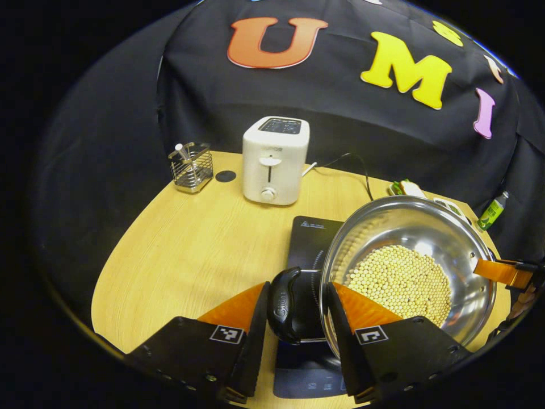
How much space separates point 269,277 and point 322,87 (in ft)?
1.847

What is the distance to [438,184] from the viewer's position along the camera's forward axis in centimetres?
53.6

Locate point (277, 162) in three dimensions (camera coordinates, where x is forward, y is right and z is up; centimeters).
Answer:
(29.1, 0.7, 7.9)

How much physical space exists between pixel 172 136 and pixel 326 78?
1.825 ft

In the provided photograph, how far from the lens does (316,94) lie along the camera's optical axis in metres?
0.434

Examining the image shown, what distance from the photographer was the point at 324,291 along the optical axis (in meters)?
0.121

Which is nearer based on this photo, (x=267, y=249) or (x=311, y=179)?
(x=267, y=249)

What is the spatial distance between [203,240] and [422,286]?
345mm

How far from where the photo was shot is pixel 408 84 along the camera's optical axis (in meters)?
0.335

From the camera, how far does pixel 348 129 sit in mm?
490

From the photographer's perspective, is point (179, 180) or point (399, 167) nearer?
point (179, 180)

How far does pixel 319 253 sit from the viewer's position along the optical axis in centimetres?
23.2

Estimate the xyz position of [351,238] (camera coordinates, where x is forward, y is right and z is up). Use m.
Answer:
(0.184, 0.087, -0.044)

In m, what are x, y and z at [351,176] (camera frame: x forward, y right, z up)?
(0.517, 0.240, 0.101)

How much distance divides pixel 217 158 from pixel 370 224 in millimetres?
473

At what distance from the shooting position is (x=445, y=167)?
0.475m

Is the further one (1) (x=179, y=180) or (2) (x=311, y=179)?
(2) (x=311, y=179)

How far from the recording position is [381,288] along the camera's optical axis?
6.54 inches

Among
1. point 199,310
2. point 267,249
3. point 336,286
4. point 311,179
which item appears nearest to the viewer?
point 336,286

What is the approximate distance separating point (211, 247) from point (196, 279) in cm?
6.7

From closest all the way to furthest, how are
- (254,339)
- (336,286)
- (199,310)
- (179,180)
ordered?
(254,339) < (336,286) < (199,310) < (179,180)

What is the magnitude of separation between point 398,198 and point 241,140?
0.497m

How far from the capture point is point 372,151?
52.3 cm
